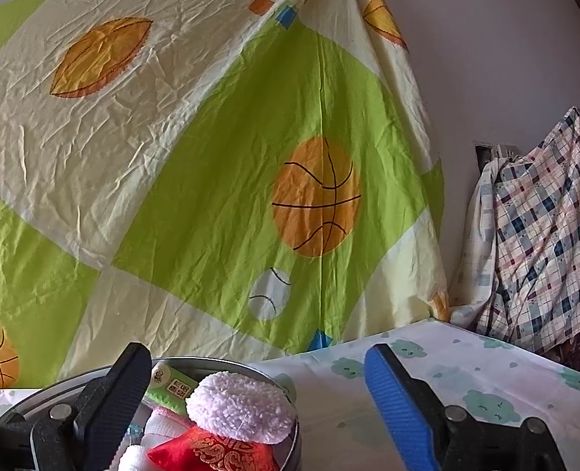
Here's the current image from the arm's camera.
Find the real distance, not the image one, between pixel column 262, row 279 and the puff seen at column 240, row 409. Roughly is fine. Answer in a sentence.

distance from pixel column 262, row 279 to the puff seen at column 240, row 409 is roughly 10 inches

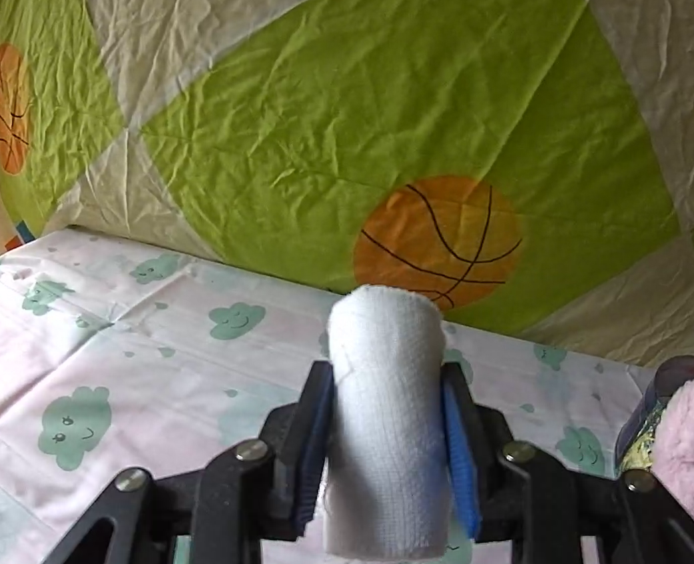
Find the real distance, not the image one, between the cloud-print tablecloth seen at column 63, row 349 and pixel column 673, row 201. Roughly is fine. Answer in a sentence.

distance from the cloud-print tablecloth seen at column 63, row 349 to pixel column 673, row 201 is roughly 21 inches

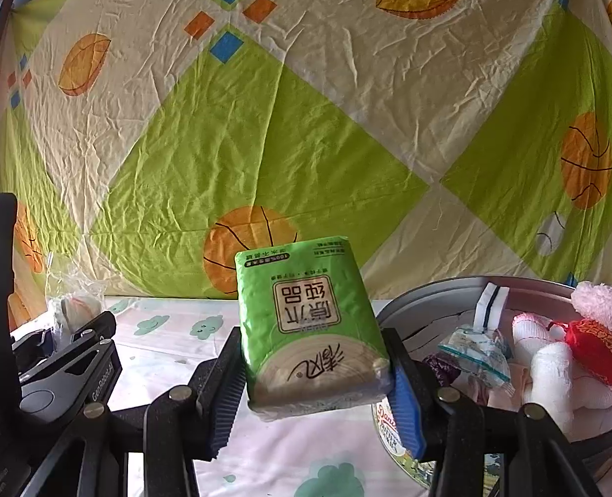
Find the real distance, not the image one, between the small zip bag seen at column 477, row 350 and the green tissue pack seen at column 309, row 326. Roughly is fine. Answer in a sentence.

distance from the small zip bag seen at column 477, row 350 to the green tissue pack seen at column 309, row 326 is roughly 6 inches

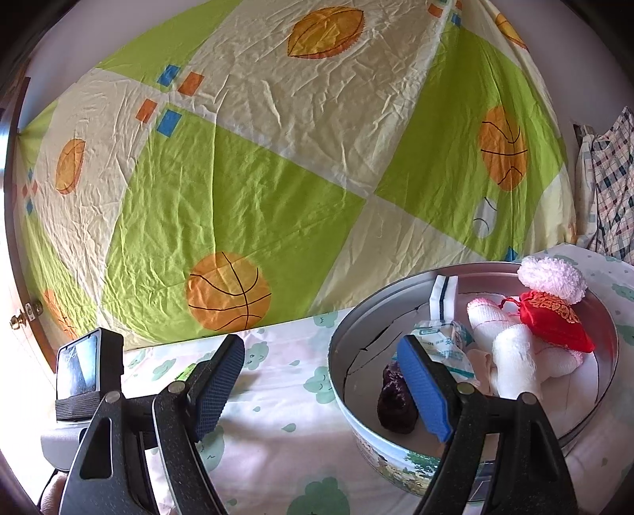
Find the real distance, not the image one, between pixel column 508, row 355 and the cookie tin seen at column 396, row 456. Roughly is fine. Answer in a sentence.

distance from pixel column 508, row 355 to the cookie tin seen at column 396, row 456 is roughly 4 inches

